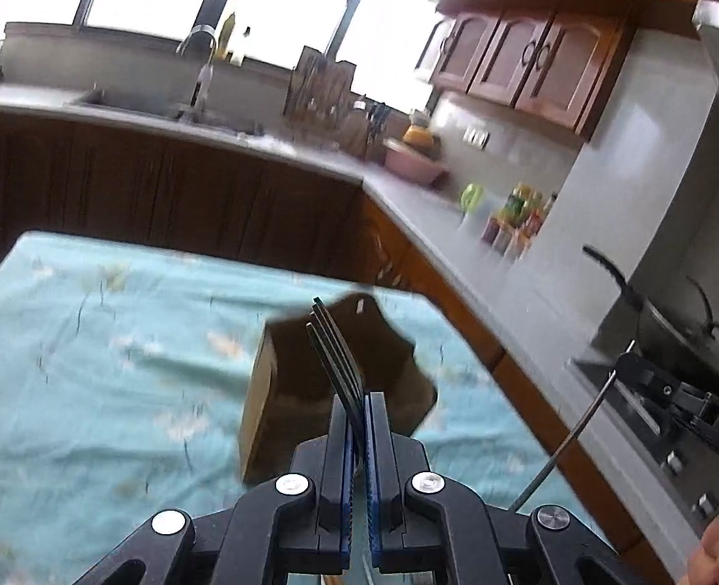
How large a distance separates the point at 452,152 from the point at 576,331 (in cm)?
134.0

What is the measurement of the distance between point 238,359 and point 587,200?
3.494 ft

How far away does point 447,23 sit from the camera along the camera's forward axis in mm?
1844

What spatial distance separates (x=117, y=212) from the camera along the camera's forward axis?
138.2cm

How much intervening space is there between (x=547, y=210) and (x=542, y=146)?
29.7 cm

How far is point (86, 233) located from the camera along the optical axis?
1.377m

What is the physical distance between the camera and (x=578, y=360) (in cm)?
83.5

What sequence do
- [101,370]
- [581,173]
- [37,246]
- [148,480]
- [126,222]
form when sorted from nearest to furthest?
[148,480], [101,370], [37,246], [581,173], [126,222]

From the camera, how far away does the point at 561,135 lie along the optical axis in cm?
137.0

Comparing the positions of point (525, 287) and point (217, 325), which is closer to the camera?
point (217, 325)

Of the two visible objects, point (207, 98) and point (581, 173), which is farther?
point (207, 98)

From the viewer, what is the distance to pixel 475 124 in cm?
189.9

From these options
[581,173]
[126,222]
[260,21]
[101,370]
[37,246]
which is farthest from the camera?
[260,21]

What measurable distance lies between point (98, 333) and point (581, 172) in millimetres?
1291

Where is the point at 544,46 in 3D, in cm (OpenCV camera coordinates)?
(69.4, -92.5, 118.7)

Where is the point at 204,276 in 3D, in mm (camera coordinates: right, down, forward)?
(-273, -28, 672)

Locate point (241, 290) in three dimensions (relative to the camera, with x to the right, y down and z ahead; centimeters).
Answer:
(-20.6, -0.4, 68.6)

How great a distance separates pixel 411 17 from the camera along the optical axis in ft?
6.408

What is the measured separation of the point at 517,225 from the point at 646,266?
2.301 ft

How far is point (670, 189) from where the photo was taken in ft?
2.518

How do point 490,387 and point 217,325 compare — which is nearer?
point 217,325

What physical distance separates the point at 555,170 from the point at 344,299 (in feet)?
4.467

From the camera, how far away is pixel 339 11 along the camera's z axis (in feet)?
6.026
